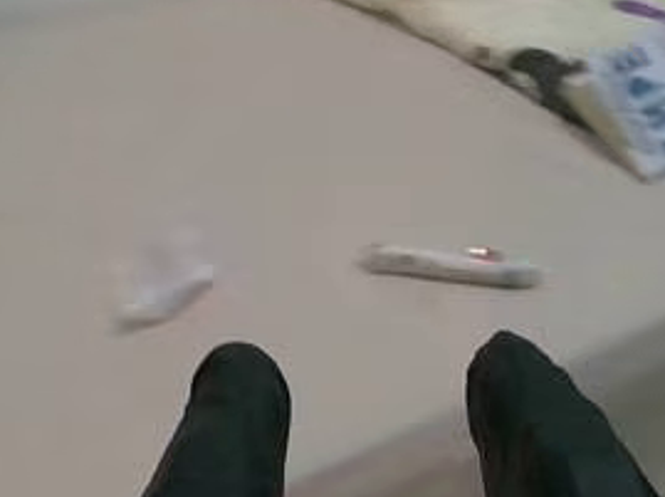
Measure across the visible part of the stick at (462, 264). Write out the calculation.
Actual size ≈ 15.6 cm
Opposite edges: (362, 253), (539, 273)
Apparent size = √((539 - 362)² + (273 - 253)²) = 178 px
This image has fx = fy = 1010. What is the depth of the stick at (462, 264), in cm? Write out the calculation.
Distance = focal length · actual size / apparent size = 1010 · 15.6 / 178 = 88.5 cm
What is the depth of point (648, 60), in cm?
108.0
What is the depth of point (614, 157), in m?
1.07
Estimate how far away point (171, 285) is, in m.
0.85
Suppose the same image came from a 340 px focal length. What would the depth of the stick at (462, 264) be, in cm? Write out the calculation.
Distance = focal length · actual size / apparent size = 340 · 15.6 / 178 = 29.8 cm
